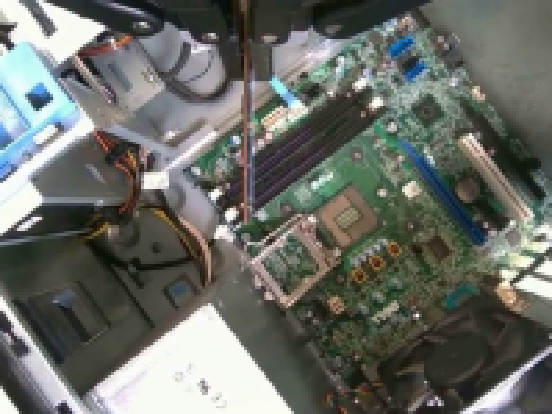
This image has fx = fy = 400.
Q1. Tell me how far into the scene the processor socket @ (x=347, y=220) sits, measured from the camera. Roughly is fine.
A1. 34 centimetres.

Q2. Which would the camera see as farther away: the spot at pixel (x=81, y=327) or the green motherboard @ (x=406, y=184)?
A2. The green motherboard @ (x=406, y=184).

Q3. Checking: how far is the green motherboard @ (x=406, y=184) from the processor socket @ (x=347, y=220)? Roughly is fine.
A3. 6 centimetres.

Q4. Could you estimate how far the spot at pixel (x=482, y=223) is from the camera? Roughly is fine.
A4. 34 centimetres.

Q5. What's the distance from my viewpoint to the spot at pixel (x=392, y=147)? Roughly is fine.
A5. 34 centimetres.

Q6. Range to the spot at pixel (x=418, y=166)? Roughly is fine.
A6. 33 centimetres.

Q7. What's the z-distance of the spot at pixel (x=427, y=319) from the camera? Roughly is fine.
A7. 34 centimetres.

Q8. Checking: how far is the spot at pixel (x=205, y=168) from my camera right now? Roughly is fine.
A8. 35 centimetres.

